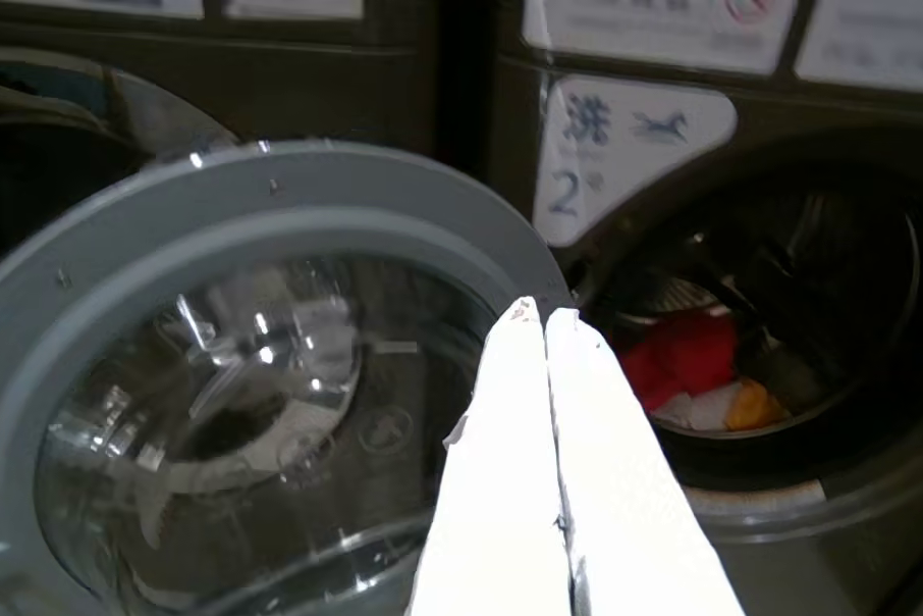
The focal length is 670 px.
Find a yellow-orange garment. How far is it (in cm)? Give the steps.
Position in the image: (755, 411)
Opposite edges: (733, 401), (777, 421)
Apparent span = √((777 - 733)² + (421 - 401)²) = 48 px
Physical span ≈ 6.6 cm
Depth = focal length · physical span / apparent span = 670 · 6.6 / 48 = 92.1 cm
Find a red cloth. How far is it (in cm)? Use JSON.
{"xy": [679, 360], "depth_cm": 90.5}
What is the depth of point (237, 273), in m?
0.434
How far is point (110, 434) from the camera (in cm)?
45.5
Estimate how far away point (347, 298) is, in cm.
48.6
